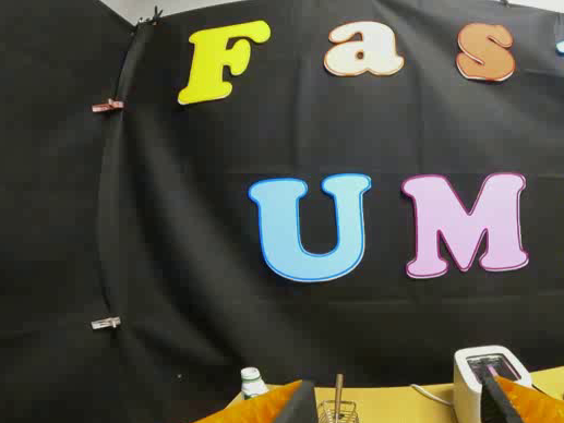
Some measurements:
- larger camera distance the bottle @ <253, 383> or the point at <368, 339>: the point at <368, 339>
